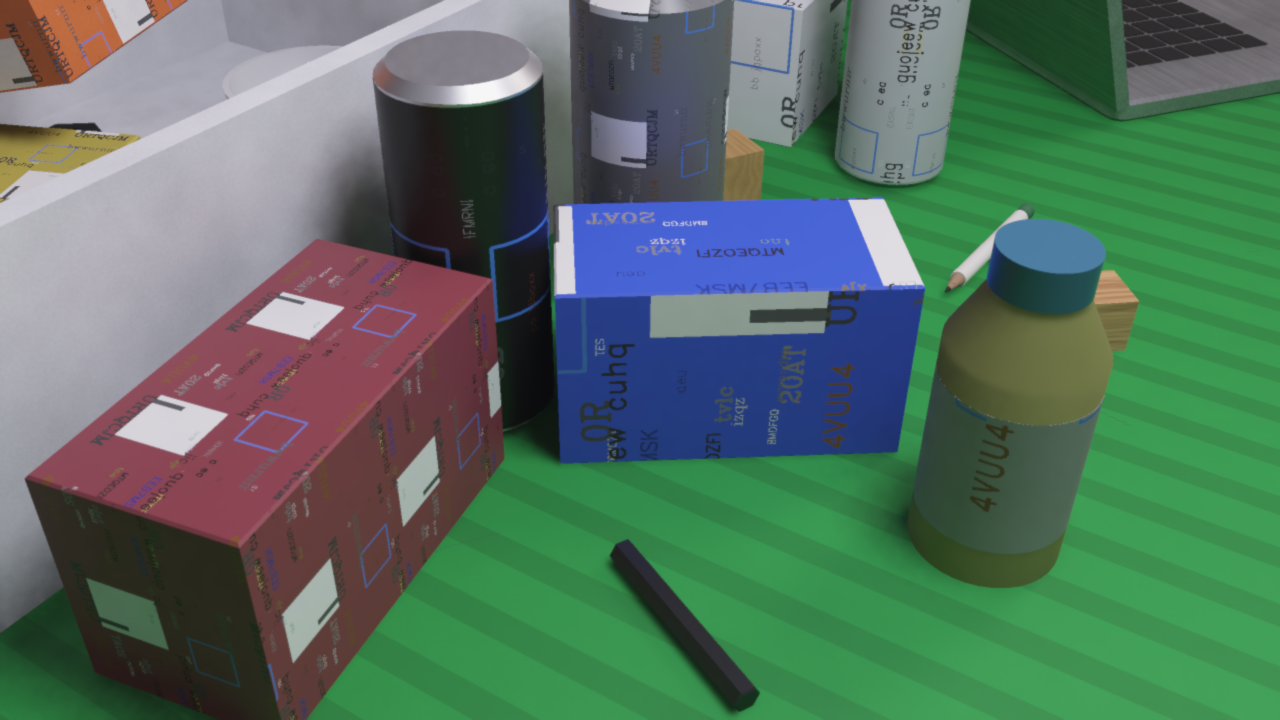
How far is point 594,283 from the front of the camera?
1.327 feet

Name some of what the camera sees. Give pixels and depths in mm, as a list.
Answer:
- pen [983,252]: 547 mm
- box [732,329]: 410 mm

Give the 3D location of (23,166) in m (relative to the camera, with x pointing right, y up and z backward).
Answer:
(-0.217, 0.068, -0.442)

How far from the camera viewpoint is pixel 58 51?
0.427 meters

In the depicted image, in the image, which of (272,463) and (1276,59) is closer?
(272,463)

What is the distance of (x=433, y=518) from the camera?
39.6 centimetres

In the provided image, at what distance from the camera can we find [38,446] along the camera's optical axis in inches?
14.35

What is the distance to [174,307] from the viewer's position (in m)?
0.392

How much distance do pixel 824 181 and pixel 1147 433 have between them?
21.6cm

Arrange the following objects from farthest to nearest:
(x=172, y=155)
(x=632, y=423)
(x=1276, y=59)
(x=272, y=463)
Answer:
(x=1276, y=59) → (x=632, y=423) → (x=172, y=155) → (x=272, y=463)

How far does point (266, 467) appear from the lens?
32.1 centimetres

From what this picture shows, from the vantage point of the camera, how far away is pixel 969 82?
0.714m

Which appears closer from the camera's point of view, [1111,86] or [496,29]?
[496,29]

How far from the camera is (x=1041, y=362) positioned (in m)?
0.348

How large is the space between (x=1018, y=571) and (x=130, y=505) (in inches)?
10.15

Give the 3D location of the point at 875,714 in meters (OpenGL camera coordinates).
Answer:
(0.066, -0.100, -0.353)

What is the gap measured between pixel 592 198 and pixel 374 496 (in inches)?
6.70

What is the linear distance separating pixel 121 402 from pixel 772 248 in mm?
209
